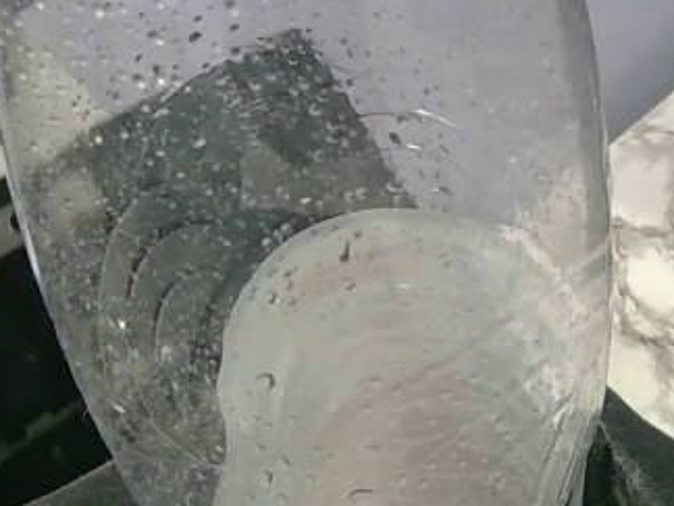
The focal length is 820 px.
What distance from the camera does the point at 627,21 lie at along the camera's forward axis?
2.638 ft

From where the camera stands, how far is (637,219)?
0.692m

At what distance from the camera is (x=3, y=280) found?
0.193 meters

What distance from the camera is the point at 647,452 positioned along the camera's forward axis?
92mm

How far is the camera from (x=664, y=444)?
95 millimetres
